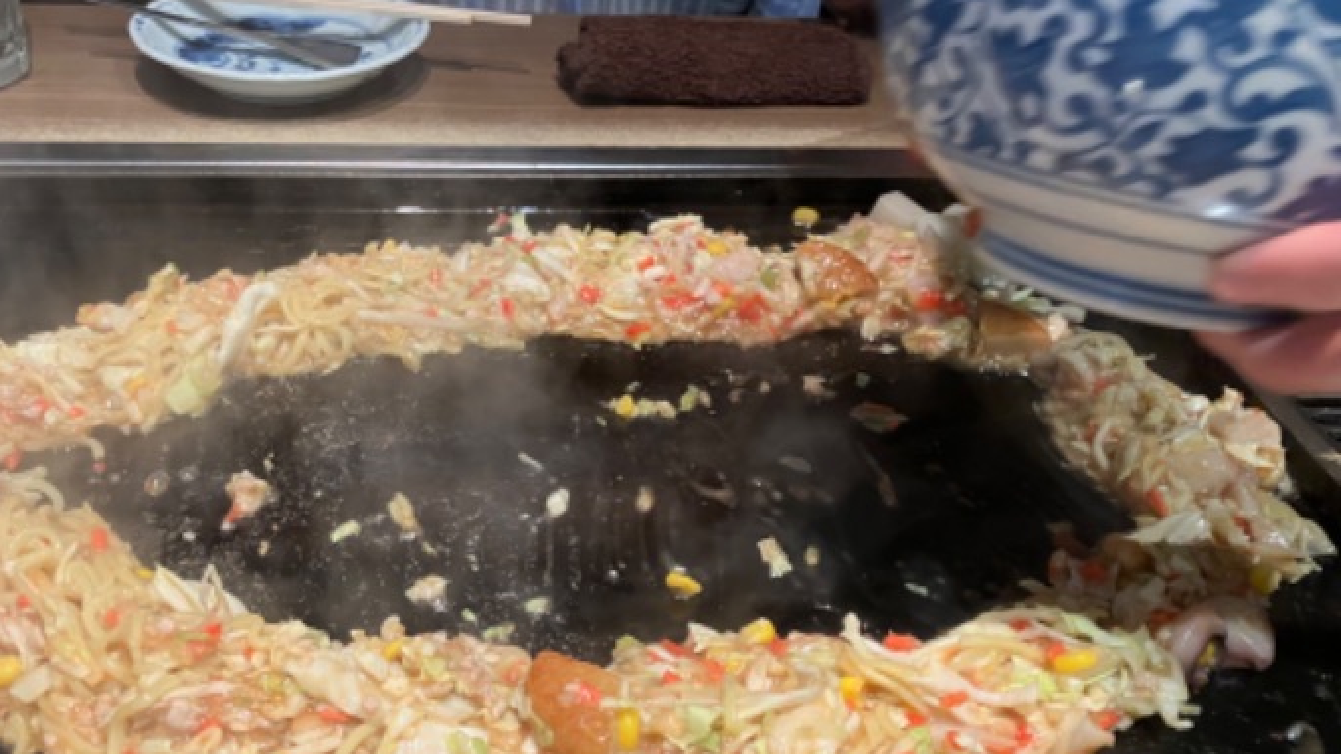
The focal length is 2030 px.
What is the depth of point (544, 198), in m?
0.869
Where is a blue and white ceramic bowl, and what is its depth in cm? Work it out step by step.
Position in the image: (258, 60)
Edges: (139, 44), (428, 36)
Span in the image = √((428 - 139)² + (44 - 36)²) = 289 px
Real span ≈ 13.1 cm
Depth = focal length · real span / span in the image = 2030 · 13.1 / 289 = 92.0 cm
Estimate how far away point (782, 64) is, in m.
0.937
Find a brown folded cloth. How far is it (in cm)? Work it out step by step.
Position in the image: (711, 62)
Edges: (556, 58), (869, 66)
Span in the image = √((869 - 556)² + (66 - 58)²) = 313 px
Real span ≈ 14.5 cm
Depth = focal length · real span / span in the image = 2030 · 14.5 / 313 = 94.0 cm
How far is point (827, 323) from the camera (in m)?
0.836
